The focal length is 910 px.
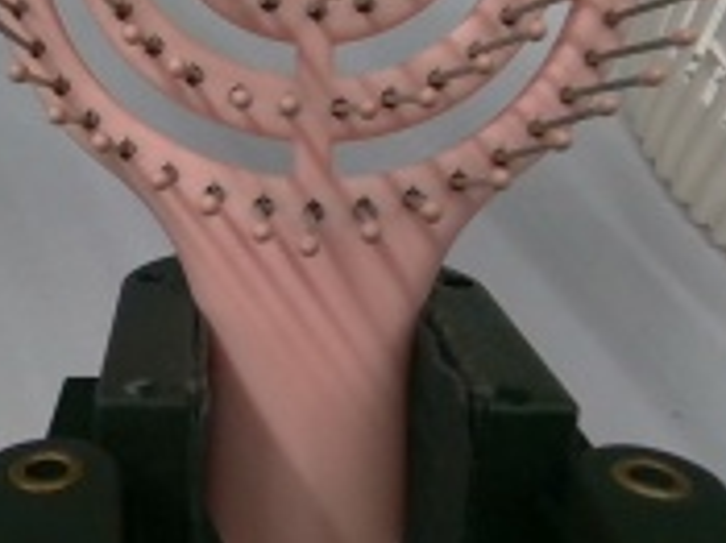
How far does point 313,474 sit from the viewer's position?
0.077 m

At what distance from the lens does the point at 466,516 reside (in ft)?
0.245

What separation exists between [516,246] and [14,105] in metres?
0.140

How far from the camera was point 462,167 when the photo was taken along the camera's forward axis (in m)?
0.076

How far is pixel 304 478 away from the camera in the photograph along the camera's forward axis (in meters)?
0.077

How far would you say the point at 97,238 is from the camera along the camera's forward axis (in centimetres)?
21.7

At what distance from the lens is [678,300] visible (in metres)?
0.225

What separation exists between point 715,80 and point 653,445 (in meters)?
0.080

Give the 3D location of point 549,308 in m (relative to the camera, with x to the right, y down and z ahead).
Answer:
(0.042, 0.009, 0.220)

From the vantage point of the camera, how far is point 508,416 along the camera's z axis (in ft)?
0.240

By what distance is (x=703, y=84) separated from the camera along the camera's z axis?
0.707ft

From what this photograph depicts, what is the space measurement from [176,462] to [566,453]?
1.22 inches

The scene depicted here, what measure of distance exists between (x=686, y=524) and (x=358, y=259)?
0.099 feet

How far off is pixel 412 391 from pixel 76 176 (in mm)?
169

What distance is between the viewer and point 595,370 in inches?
8.31

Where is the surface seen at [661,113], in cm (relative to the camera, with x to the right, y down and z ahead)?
(7.1, -3.9, 23.5)

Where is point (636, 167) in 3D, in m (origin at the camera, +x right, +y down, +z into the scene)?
(0.069, -0.027, 0.248)
